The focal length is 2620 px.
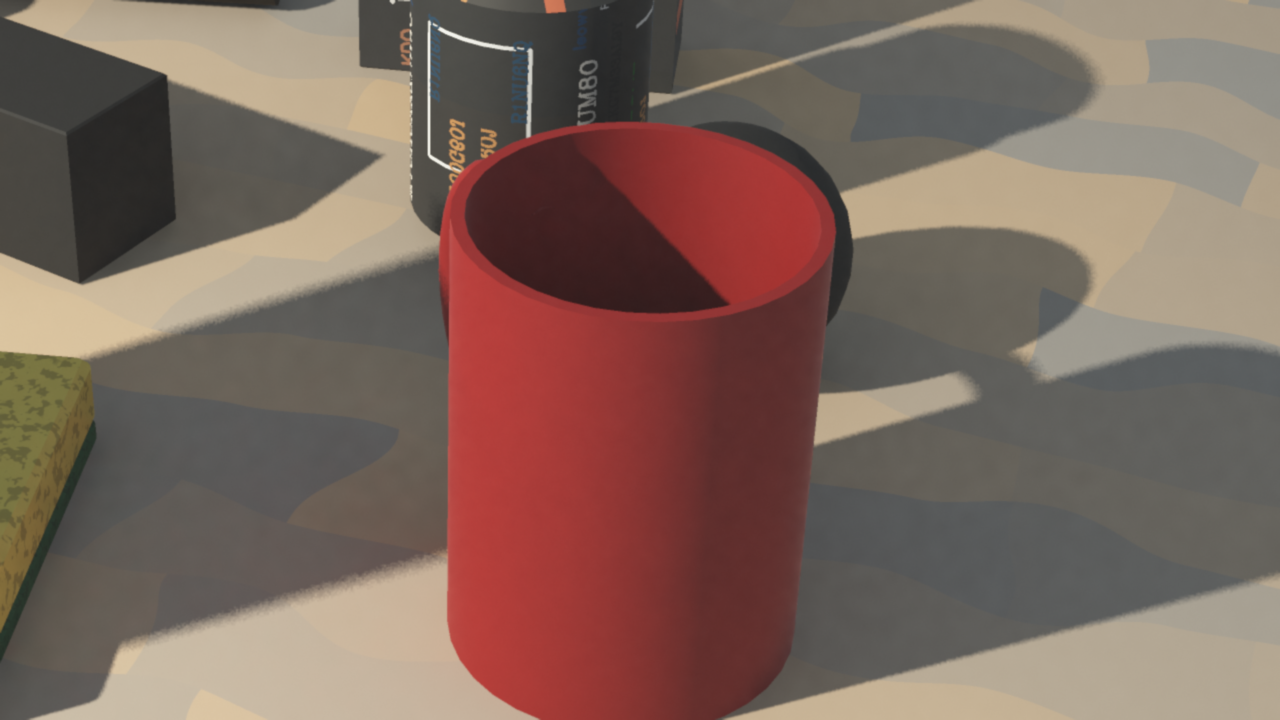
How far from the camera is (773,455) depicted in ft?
1.808

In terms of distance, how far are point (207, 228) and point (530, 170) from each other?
19.6cm

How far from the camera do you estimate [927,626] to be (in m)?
0.614

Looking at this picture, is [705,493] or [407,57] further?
[407,57]

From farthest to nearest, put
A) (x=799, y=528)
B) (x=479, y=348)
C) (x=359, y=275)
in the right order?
(x=359, y=275) → (x=799, y=528) → (x=479, y=348)

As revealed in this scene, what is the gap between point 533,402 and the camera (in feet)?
1.757

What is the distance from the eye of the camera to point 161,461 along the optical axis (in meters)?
0.653

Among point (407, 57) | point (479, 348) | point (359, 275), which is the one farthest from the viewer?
point (407, 57)

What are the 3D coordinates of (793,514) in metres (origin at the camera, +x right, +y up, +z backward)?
(0.033, -0.034, -0.571)

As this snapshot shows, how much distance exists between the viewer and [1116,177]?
0.794 m

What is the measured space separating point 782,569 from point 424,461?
120 millimetres

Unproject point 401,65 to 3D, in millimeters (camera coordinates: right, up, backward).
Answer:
(-75, 93, -827)

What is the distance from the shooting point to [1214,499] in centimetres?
66.1

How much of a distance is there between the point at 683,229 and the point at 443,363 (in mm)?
122

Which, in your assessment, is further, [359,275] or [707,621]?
[359,275]

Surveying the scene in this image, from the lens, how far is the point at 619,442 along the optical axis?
21.01 inches

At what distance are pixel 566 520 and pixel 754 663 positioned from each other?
6.4 cm

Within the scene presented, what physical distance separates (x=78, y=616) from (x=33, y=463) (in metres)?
0.038

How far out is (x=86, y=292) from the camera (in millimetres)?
715

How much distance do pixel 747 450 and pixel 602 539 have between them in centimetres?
3.6

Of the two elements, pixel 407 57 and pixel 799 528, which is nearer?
pixel 799 528

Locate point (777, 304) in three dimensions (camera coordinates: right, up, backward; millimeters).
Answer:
(28, 11, -527)

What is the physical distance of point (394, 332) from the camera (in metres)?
0.706
